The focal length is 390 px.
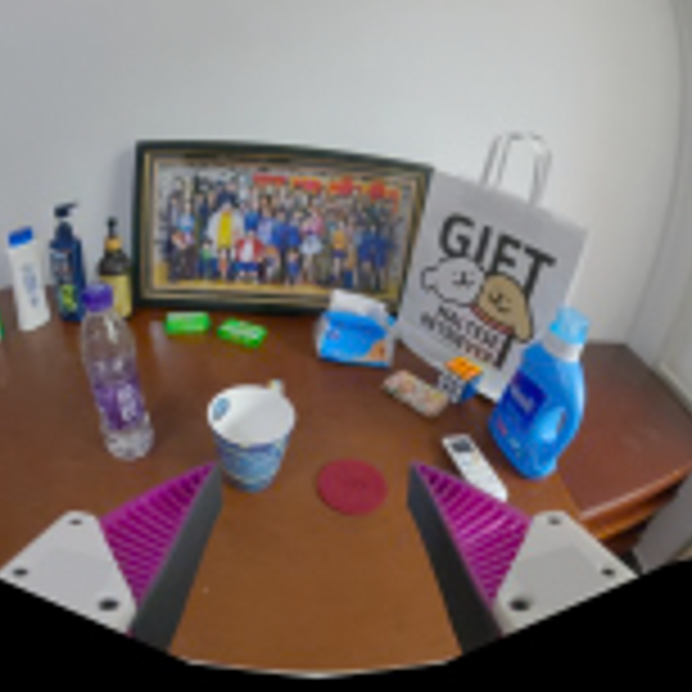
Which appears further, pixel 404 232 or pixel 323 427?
pixel 404 232

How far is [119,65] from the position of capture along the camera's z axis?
545 millimetres

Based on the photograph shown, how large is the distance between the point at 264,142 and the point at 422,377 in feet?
1.832

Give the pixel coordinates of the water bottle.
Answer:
[115, 377]

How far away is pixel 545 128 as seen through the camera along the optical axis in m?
0.789

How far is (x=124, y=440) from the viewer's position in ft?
1.366

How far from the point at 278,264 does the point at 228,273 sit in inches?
4.09

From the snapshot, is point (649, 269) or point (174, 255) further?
point (649, 269)

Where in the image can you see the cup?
[251, 436]

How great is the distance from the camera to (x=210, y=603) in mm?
312

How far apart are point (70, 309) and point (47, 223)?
25.4 cm

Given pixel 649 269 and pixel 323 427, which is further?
pixel 649 269

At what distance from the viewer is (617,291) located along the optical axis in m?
1.113

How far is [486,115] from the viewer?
2.478ft

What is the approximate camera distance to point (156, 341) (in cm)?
66.5

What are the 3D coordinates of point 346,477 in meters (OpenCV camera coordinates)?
(0.002, 0.170, 0.492)

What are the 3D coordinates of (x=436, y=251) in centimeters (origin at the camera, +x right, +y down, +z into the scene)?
(16.5, -16.9, 68.8)

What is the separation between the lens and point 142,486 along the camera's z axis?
41.2 centimetres

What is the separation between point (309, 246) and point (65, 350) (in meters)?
0.522
